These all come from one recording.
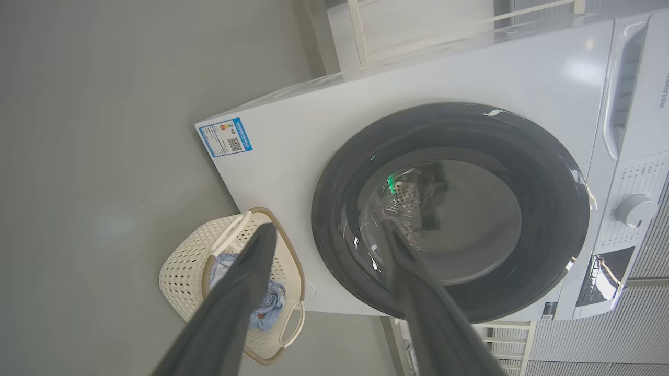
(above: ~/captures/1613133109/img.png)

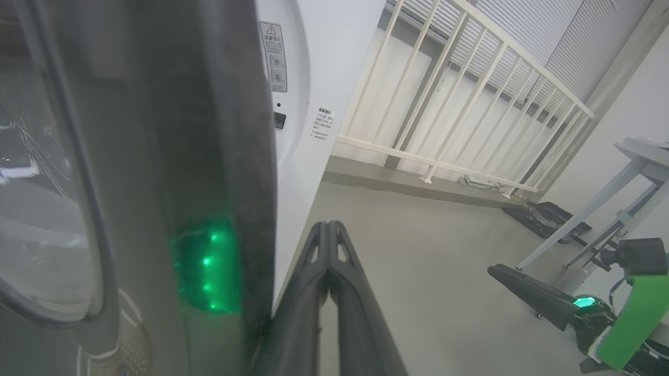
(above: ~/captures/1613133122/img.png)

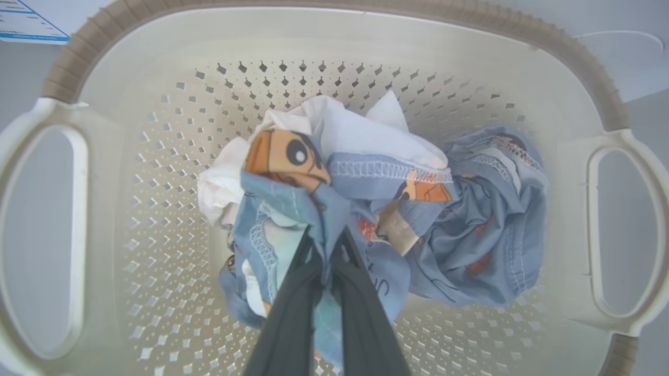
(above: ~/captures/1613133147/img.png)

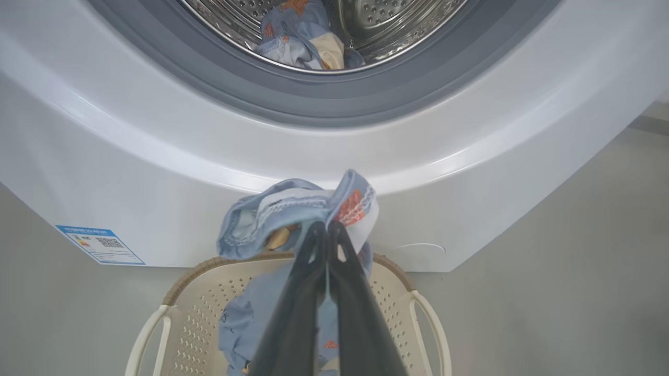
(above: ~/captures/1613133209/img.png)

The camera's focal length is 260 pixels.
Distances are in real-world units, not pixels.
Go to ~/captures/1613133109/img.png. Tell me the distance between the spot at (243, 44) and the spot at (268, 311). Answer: Roughly 68.8 cm
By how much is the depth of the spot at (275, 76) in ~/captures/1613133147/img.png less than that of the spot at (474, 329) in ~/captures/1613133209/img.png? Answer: 25.3 cm
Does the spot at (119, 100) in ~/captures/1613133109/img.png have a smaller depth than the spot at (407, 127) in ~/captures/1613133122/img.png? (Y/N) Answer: Y
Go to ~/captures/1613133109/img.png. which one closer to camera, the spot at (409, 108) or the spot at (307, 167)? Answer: The spot at (409, 108)
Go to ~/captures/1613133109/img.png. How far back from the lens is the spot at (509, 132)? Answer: Roughly 35.7 cm
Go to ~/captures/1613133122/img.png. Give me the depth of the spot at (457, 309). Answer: Roughly 79.9 cm
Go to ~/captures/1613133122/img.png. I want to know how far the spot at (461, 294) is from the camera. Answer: Roughly 86.4 cm
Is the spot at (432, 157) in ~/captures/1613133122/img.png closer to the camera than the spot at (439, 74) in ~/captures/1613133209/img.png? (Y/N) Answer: N
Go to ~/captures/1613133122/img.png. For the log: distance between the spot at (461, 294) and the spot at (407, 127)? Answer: Roughly 89.8 cm
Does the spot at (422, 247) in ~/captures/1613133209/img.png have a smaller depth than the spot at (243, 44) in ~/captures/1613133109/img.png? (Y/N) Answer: Y
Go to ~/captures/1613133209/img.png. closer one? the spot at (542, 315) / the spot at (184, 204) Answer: The spot at (184, 204)
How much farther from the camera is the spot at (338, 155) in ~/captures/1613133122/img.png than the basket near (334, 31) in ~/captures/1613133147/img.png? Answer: 129.5 cm
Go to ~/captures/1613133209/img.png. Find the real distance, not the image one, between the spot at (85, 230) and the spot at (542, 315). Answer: Roughly 71.3 cm
